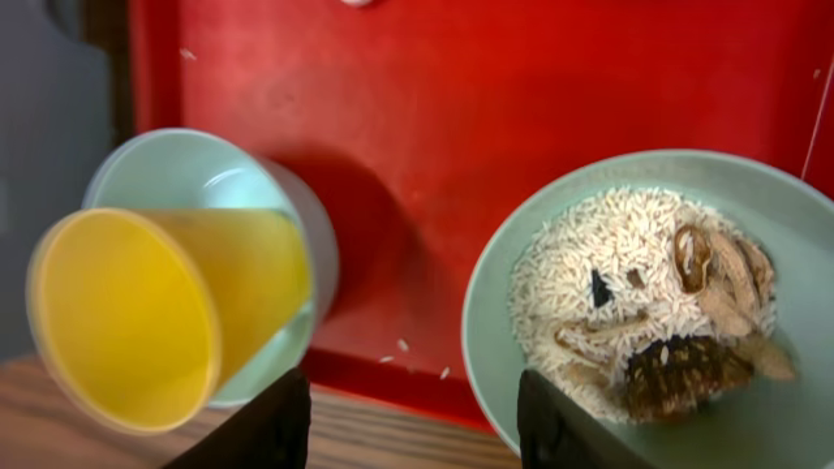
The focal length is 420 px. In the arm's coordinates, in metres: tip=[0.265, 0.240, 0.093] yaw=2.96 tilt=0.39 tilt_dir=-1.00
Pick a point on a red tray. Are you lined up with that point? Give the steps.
Red tray: at (430, 104)
Where the gripper would land: (460, 303)
Error right in the picture: about -0.021 m
Error up in the picture: about 0.076 m
Picture right, in the arm's axes = (cos(yaw), sin(yaw)) = (cos(2.96), sin(2.96)) = (-0.984, 0.181)
Picture up, in the arm's axes = (-sin(yaw), cos(yaw)) = (-0.181, -0.984)
Move = error right * picture right + error up * picture up = -0.021 * (-0.984, 0.181) + 0.076 * (-0.181, -0.984) = (0.007, -0.079) m
New position = tip + move = (0.265, 0.240) + (0.007, -0.079) = (0.272, 0.161) m
Distance to move = sqrt(0.007^2 + (-0.079)^2) = 0.079 m
Lined up (within 0.02 m)? 0.079 >= 0.02, so no
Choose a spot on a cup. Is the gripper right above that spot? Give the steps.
Cup: at (166, 288)
Where the gripper would land: (460, 303)
Error right in the picture: about -0.115 m
Error up in the picture: about 0.001 m
Picture right, in the arm's axes = (cos(yaw), sin(yaw)) = (cos(2.96), sin(2.96)) = (-0.984, 0.181)
Picture up, in the arm's axes = (-sin(yaw), cos(yaw)) = (-0.181, -0.984)
Move = error right * picture right + error up * picture up = -0.115 * (-0.984, 0.181) + 0.001 * (-0.181, -0.984) = (0.113, -0.022) m
New position = tip + move = (0.265, 0.240) + (0.113, -0.022) = (0.378, 0.218) m
Distance to move = sqrt(0.113^2 + (-0.022)^2) = 0.115 m
Lined up (within 0.02 m)? 0.115 >= 0.02, so no
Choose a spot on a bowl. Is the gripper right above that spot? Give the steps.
Bowl: at (765, 427)
Where the gripper would land: (460, 303)
Error right in the picture: about 0.107 m
Error up in the picture: about -0.041 m
Picture right, in the arm's axes = (cos(yaw), sin(yaw)) = (cos(2.96), sin(2.96)) = (-0.984, 0.181)
Picture up, in the arm's axes = (-sin(yaw), cos(yaw)) = (-0.181, -0.984)
Move = error right * picture right + error up * picture up = 0.107 * (-0.984, 0.181) + (-0.041) * (-0.181, -0.984) = (-0.098, 0.060) m
New position = tip + move = (0.265, 0.240) + (-0.098, 0.060) = (0.167, 0.300) m
Distance to move = sqrt((-0.098)^2 + 0.060^2) = 0.115 m
Lined up (within 0.02 m)? 0.115 >= 0.02, so no
